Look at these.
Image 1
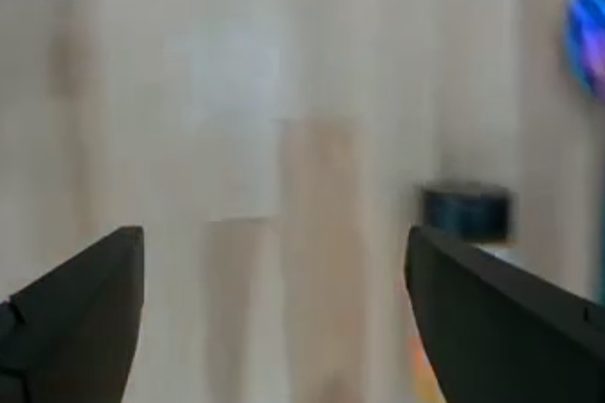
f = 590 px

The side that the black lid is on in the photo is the right.
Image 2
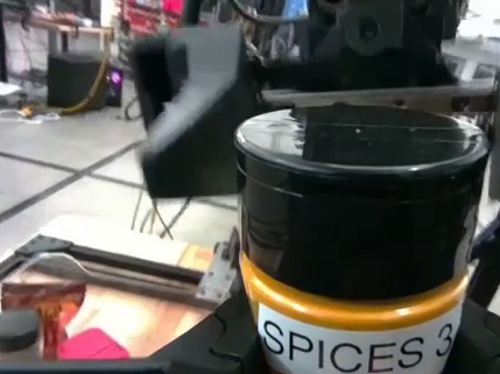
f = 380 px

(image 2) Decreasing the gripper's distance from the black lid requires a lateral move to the left.
